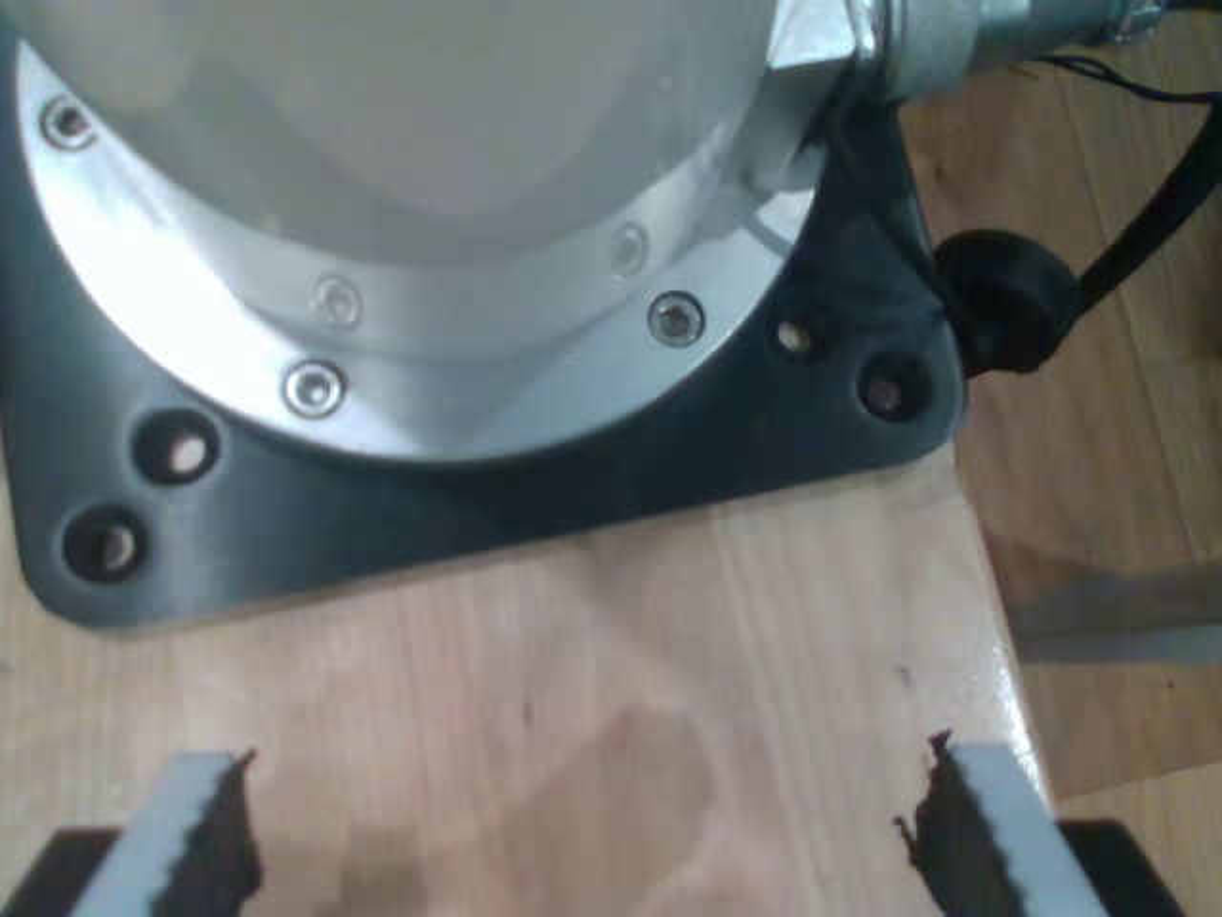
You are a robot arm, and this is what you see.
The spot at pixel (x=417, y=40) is 9.2 cm above the table.
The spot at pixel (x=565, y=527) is 0.0 cm above the table.
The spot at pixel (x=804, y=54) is 4.2 cm above the table.
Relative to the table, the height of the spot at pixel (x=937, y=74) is 3.0 cm.
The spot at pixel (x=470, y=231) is 5.9 cm above the table.
